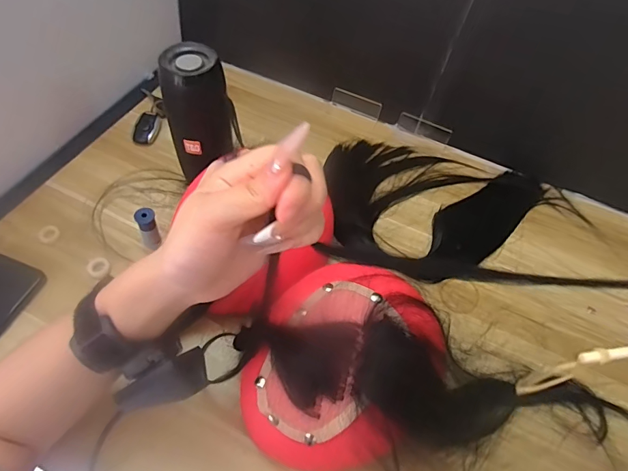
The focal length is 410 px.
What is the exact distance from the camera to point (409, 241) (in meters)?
0.528

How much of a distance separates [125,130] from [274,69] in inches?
9.91

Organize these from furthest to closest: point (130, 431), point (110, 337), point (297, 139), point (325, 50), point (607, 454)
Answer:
point (325, 50) → point (607, 454) → point (130, 431) → point (110, 337) → point (297, 139)

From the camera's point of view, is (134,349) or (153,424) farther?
(153,424)

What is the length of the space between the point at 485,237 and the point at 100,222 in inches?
19.39

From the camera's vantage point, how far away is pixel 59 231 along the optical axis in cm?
47.2

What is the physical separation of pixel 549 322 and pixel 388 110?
36.9 cm

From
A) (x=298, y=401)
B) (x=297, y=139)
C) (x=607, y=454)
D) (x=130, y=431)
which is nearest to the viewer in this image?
(x=297, y=139)

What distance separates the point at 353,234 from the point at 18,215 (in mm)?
417

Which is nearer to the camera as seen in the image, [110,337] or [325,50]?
[110,337]

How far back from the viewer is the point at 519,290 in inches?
20.49

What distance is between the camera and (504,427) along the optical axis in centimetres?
41.2

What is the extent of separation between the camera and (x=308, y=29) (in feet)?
2.013

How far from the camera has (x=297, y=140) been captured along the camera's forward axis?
19.8 cm

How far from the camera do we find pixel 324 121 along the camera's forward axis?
648 mm

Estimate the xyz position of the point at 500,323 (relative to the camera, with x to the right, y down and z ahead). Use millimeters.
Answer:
(212, 100, 484)

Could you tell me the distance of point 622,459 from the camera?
0.413m

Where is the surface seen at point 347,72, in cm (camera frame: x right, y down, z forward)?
(5.0, -25.9, 64.0)

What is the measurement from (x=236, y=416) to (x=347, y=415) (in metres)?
0.140

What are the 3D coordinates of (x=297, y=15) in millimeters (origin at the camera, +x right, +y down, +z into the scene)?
(-25, -330, 601)

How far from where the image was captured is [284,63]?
0.644 m

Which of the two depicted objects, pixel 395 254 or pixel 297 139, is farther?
pixel 395 254

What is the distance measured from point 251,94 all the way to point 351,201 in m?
0.236
